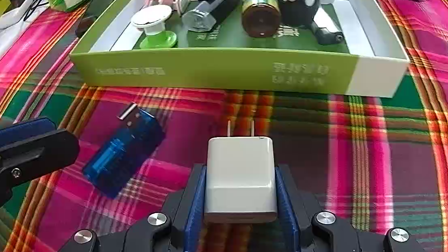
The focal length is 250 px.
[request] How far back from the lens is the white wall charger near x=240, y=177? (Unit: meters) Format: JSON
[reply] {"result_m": 0.109}
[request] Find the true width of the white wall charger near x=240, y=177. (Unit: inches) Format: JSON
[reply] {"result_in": 1.2}
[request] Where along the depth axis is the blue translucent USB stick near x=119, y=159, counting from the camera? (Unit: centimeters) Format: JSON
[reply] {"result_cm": 12.1}
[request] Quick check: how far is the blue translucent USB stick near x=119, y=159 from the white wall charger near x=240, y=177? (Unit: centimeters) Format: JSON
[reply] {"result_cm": 6.6}
